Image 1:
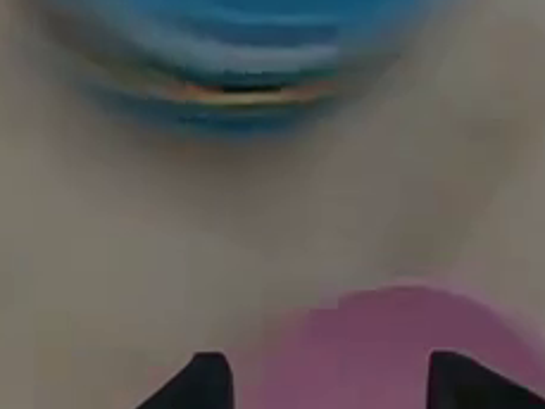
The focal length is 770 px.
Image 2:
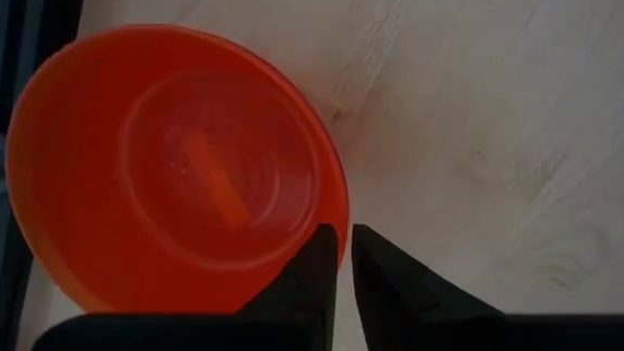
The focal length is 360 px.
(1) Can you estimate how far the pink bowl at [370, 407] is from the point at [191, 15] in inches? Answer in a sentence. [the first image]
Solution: The 3D distance between the point at [191, 15] and the pink bowl at [370, 407] comes to 7.1 inches.
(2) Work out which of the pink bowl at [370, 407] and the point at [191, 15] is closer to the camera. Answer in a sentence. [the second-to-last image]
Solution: Of the pink bowl at [370, 407] and the point at [191, 15], the camera is closer to the point at [191, 15].
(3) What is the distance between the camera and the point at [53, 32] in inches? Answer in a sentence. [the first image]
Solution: The camera is separated from the point at [53, 32] by 13.0 inches.
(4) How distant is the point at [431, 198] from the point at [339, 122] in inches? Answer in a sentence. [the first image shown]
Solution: The direct distance between the point at [339, 122] and the point at [431, 198] works out to 2.1 inches.
